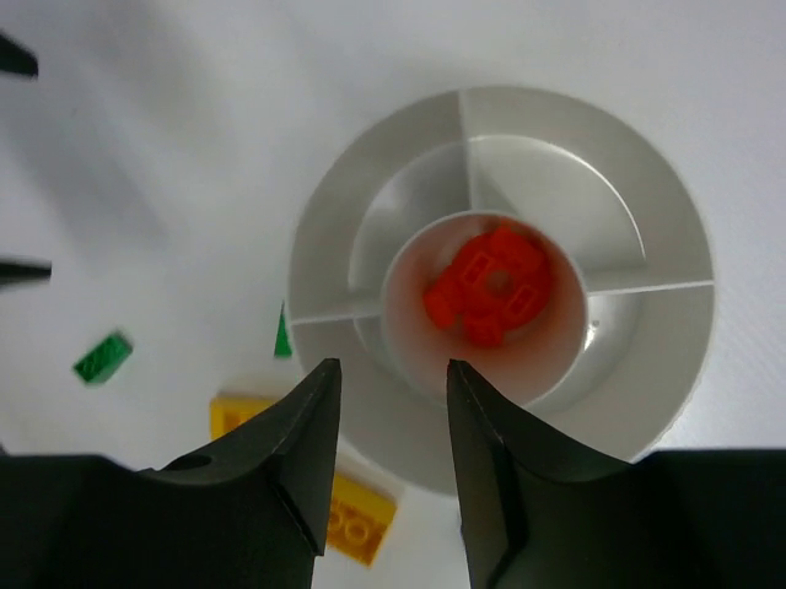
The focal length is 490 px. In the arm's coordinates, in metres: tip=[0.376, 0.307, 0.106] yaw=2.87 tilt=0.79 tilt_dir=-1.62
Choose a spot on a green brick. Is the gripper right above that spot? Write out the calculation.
Green brick: at (105, 358)
Where the gripper would land: (439, 323)
Offset right in the image ≈ -0.213 m
Offset up in the image ≈ -0.029 m
Image right, in the arm's axes = (cos(yaw), sin(yaw)) = (cos(2.87), sin(2.87)) = (-0.963, 0.268)
Image up, in the arm's axes = (-sin(yaw), cos(yaw)) = (-0.268, -0.963)
Move = offset right · image right + offset up · image up = -0.213 · (-0.963, 0.268) + (-0.029) · (-0.268, -0.963) = (0.213, -0.029) m
Target = tip + move = (0.376, 0.307) + (0.213, -0.029) = (0.589, 0.278) m
Distance to move = √(0.213² + (-0.029)²) = 0.215 m
Lined up (within 0.02 m)? 0.215 ≥ 0.02, so no
